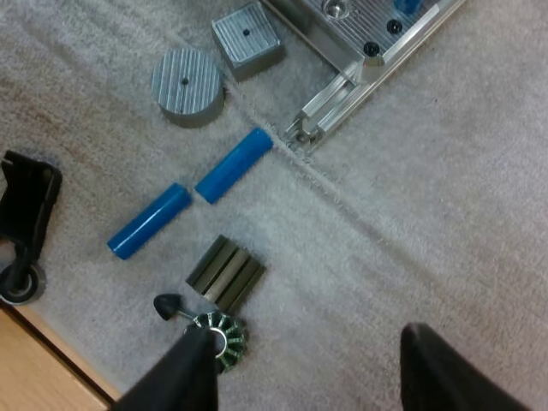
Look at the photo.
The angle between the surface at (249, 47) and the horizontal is 2 deg.
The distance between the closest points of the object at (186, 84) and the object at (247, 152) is 27 mm.
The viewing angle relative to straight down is 10 deg.
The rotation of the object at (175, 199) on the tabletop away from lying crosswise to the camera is 43 deg.
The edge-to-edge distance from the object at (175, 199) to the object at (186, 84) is 43 mm.
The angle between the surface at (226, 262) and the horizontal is 7 deg.
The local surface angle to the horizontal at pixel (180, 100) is 1 deg.
